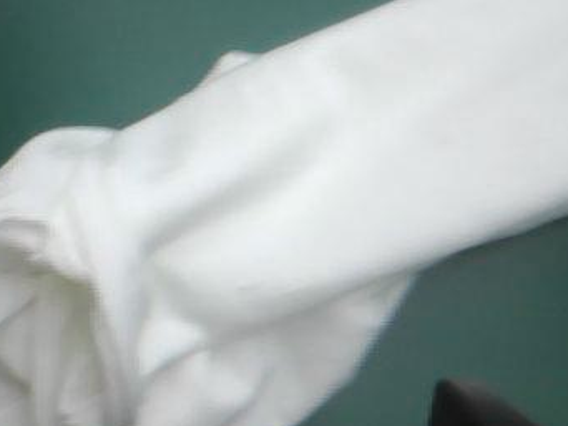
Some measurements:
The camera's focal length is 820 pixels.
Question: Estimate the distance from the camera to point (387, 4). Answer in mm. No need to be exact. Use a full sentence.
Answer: Point (387, 4) lies at roughly 318 millimeters from the camera.

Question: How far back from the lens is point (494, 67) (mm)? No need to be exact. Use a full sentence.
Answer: In this image, the depth of point (494, 67) is roughly 301 millimeters.

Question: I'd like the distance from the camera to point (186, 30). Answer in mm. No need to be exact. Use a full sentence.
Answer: The distance between the lens and point (186, 30) is 308 millimeters.

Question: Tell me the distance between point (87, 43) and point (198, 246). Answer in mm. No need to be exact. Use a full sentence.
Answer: The real-world distance between point (87, 43) and point (198, 246) is approximately 97 millimeters.

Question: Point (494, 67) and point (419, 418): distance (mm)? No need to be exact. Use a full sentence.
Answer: The Euclidean distance from point (494, 67) to point (419, 418) measures 126 millimeters.

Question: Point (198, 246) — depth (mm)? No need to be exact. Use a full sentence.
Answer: By my estimate, point (198, 246) is 263 millimeters from the camera.

